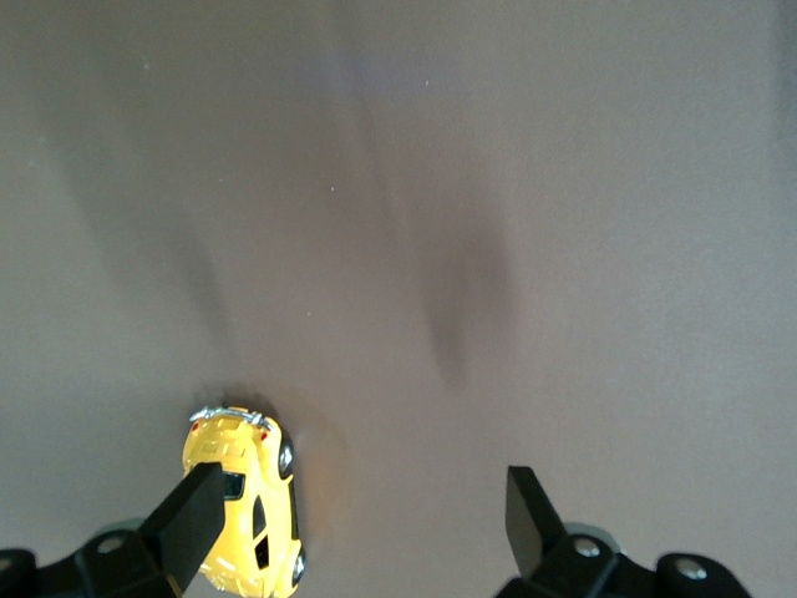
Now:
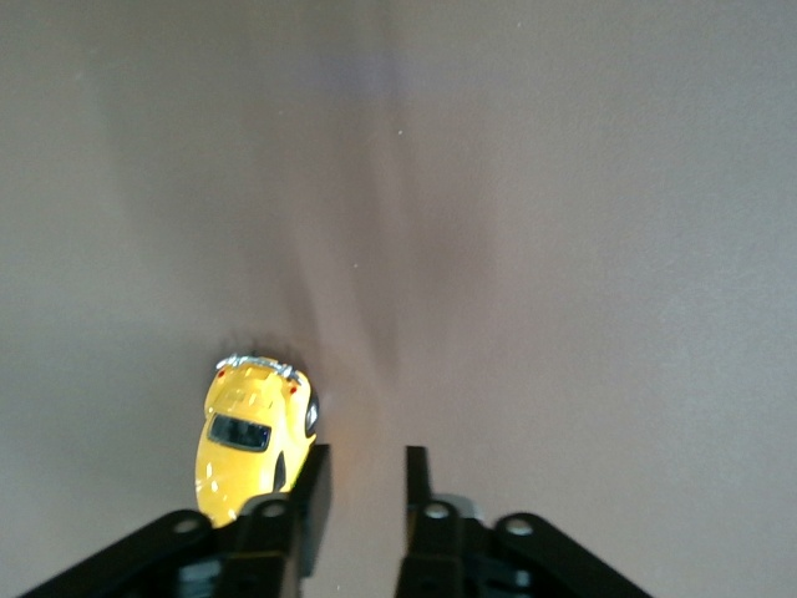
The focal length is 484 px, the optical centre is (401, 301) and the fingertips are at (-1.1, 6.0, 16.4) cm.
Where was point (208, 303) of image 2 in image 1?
[177, 360]
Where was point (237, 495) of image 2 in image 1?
[220, 541]
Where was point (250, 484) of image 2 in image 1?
[231, 530]
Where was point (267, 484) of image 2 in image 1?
[246, 528]
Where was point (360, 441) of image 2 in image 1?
[336, 477]
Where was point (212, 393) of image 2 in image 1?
[188, 446]
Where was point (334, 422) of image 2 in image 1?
[309, 462]
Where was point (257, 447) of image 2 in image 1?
[233, 495]
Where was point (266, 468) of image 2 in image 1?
[244, 514]
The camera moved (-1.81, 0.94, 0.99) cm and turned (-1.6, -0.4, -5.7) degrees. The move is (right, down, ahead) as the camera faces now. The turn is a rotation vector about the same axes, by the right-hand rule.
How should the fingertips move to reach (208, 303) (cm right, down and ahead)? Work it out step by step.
Match in image 1: (177, 360)
Lens distortion: small
With the camera's turn undone = (177, 360) rotated by (1.6, 0.4, 5.7) degrees = (178, 324)
Shift in x = 178 − 208 = -30 px
Pixels from centre = 178 − 401 = -223 px
Depth = (focal length × move right − pixels from centre × move ahead) ÷ shift = (484 × (-1.81) − (-223) × 0.99) ÷ (-30) = (-876.04 − (-220.77)) ÷ (-30) = -655.27 ÷ (-30) = 21.8 cm
Right of the camera = (x − centre x) × depth ÷ focal length = (208 − 401) × 21.8 ÷ 484 = -8.7 cm
Down from the camera = (y − centre y) × depth ÷ focal length = (303 − 301) × 21.8 ÷ 484 = 0.1 cm
From the fingertips = (right, down, depth) − fingertips = (-8.7, 0.1, 21.8) − (-1.1, 6.0, 16.4) = (-7.6, -5.9, 5.4) cm
Between the fingers? no
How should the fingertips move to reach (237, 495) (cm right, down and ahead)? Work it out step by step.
Match in image 1: (220, 541)
Lens distortion: small
With the camera's turn undone = (220, 541) rotated by (1.6, 0.4, 5.7) degrees = (204, 505)
Shift in x = 204 − 237 = -33 px
Pixels from centre = 204 − 401 = -197 px
Depth = (focal length × move right − pixels from centre × move ahead) ÷ shift = (484 × (-1.81) − (-197) × 0.99) ÷ (-33) = (-876.04 − (-195.03)) ÷ (-33) = -681.01 ÷ (-33) = 20.6 cm
Right of the camera = (x − centre x) × depth ÷ focal length = (237 − 401) × 20.6 ÷ 484 = -7.0 cm
Down from the camera = (y − centre y) × depth ÷ focal length = (495 − 301) × 20.6 ÷ 484 = 8.3 cm
From the fingertips = (right, down, depth) − fingertips = (-7.0, 8.3, 20.6) − (-1.1, 6.0, 16.4) = (-5.9, 2.3, 4.2) cm
Between the fingers? no
